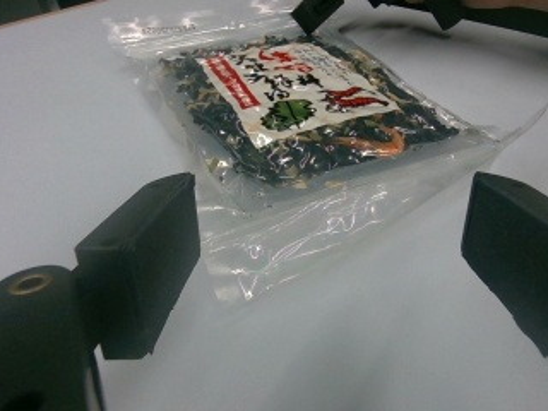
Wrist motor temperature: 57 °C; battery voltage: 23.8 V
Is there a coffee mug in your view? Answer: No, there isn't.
checking depth order, the bag at pixel column 305, row 112 or the spot at pixel column 298, row 55 nearer the camera? Answer: The bag at pixel column 305, row 112
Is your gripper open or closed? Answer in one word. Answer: Open
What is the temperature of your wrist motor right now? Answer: My wrist motor is at 57 °C.
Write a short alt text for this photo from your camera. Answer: A clear plastic pouch of dark dried food with a printed label lies on a pale surface in front of dark gripper fingers.
Say the depth of the spot at pixel column 343, row 144. Use millimeters. A rough figure will do. Answer: 206 mm
what is distance of the spot at pixel column 512, row 38 to the camera
Use millimeters. A rough figure will do. Answer: 366 mm
How far does the spot at pixel column 547, row 170 lie from the point of view of this shot? Use millimeters. A rough figure will do. Answer: 207 mm
